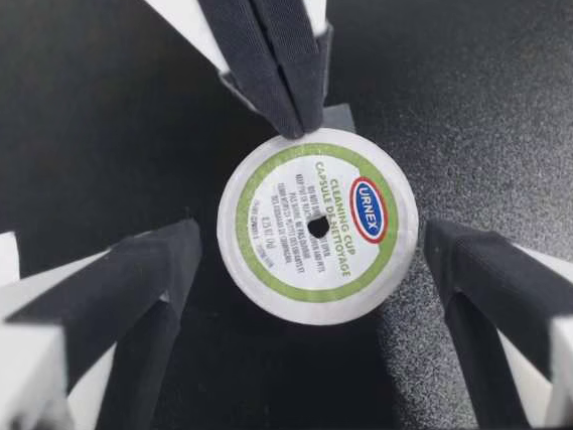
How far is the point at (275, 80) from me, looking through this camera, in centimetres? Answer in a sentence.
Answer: Relative to the camera, the point at (275, 80) sits at a depth of 14.4 cm.
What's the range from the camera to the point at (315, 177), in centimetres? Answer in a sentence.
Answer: From the viewpoint of this photo, the point at (315, 177) is 16.2 cm away.
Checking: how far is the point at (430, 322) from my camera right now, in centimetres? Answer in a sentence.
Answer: Along the camera's viewing axis, the point at (430, 322) is 19.0 cm out.
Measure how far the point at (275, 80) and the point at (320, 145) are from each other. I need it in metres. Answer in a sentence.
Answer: The actual distance between the point at (275, 80) and the point at (320, 145) is close to 0.026 m.
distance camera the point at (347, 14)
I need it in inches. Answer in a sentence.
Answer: Measured from the camera, the point at (347, 14) is 8.4 in away.
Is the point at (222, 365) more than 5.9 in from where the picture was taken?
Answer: yes
